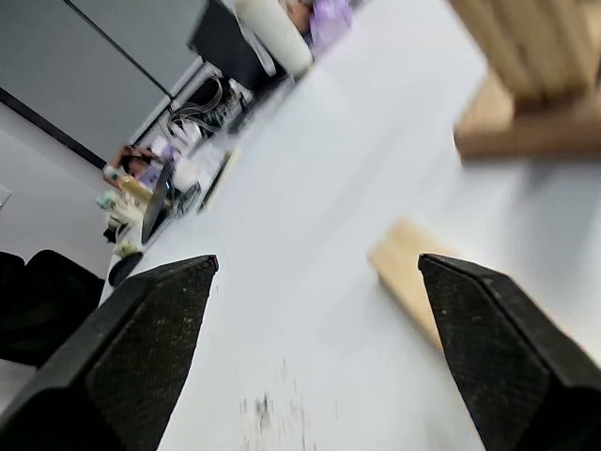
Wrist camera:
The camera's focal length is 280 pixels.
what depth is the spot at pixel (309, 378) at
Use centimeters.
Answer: Roughly 19.5cm.
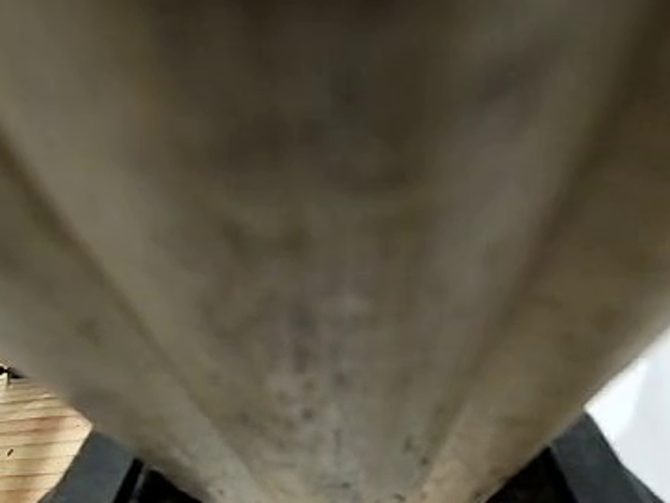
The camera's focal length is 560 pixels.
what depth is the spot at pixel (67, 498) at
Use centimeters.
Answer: Roughly 5.9cm.
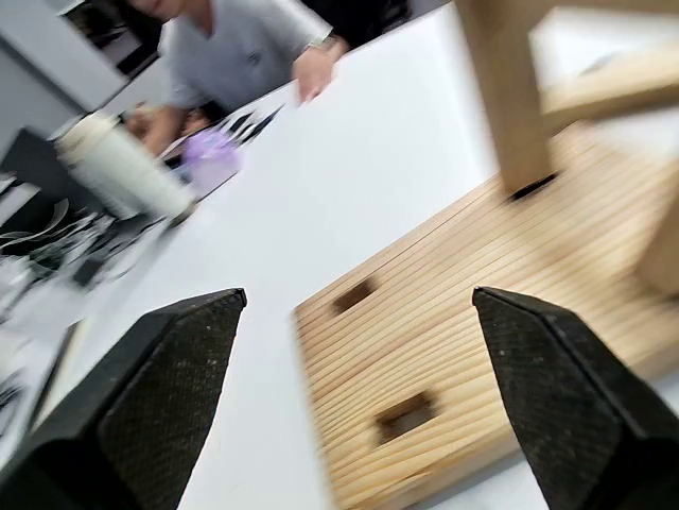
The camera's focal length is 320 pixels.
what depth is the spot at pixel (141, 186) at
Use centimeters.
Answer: Roughly 49.8cm.
